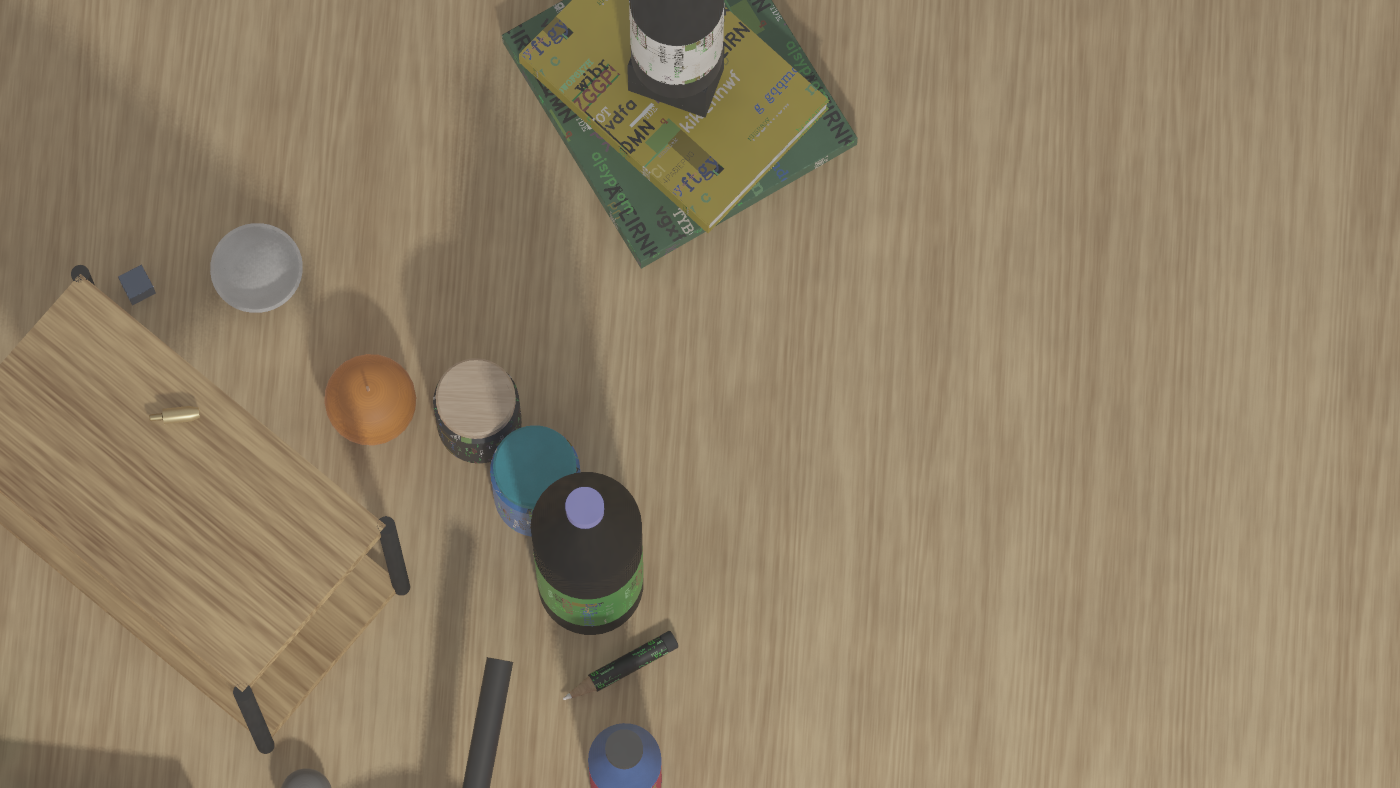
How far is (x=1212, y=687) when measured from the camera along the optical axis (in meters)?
4.613

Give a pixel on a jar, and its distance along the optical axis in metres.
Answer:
(476, 409), 4.560 metres

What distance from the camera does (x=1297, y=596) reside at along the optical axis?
4.631 meters

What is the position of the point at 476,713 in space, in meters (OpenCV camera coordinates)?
(-0.180, 0.258, 4.496)

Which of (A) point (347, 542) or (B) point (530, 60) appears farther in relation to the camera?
(B) point (530, 60)

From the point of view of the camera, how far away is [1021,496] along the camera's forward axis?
4649 mm

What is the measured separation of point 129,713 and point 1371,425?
106.1 cm

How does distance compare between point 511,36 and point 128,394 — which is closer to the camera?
point 128,394

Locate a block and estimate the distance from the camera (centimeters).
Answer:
(136, 284), 466.4 centimeters

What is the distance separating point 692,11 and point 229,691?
694 mm

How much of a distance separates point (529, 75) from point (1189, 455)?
641mm

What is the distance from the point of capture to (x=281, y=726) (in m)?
4.601

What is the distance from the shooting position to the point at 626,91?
467.7cm

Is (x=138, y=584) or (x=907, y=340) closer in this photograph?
(x=138, y=584)

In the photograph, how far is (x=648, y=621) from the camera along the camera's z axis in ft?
15.169

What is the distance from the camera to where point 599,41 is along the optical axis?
4687 mm

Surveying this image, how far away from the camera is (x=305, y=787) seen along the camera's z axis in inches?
179.05

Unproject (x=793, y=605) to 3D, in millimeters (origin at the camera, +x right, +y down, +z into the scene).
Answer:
(78, 176, 4627)

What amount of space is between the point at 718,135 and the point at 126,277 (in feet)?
1.672
